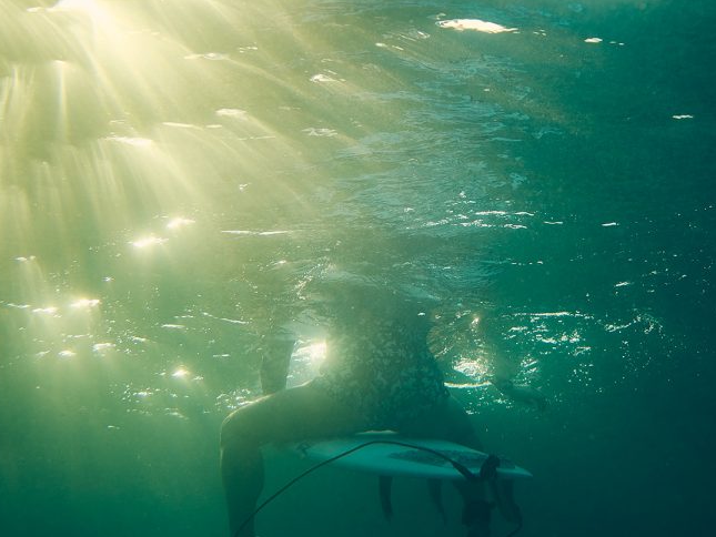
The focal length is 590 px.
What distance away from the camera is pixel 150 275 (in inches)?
590

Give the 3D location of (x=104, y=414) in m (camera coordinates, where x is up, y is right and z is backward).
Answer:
(-7.81, -13.50, -34.48)

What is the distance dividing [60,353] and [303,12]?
20106 mm

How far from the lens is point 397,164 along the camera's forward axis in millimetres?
9631

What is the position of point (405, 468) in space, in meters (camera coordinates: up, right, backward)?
(-2.03, 0.52, -6.13)

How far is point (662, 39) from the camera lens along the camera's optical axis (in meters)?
7.14

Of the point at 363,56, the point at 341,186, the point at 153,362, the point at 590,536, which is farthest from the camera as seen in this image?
the point at 590,536

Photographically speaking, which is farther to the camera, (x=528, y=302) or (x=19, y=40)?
(x=528, y=302)

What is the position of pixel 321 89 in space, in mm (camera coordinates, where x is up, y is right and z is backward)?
(2451, -466, -7943)

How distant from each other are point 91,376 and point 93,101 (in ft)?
66.2

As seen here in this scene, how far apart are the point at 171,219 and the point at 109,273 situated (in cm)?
422

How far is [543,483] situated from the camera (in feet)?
214

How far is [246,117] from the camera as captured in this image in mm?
8672

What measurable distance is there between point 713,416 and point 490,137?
3168 centimetres

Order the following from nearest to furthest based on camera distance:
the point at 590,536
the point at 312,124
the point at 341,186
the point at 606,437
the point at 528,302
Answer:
the point at 312,124 < the point at 341,186 < the point at 528,302 < the point at 606,437 < the point at 590,536

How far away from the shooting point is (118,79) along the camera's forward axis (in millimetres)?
8176

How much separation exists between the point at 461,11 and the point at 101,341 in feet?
60.0

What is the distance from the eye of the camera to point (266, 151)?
9.46 meters

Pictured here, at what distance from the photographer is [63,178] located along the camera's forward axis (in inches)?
432

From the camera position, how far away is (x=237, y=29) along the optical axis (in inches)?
279

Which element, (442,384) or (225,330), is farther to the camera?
(225,330)

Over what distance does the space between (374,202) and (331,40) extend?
4.02 m

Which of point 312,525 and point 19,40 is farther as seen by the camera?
point 312,525
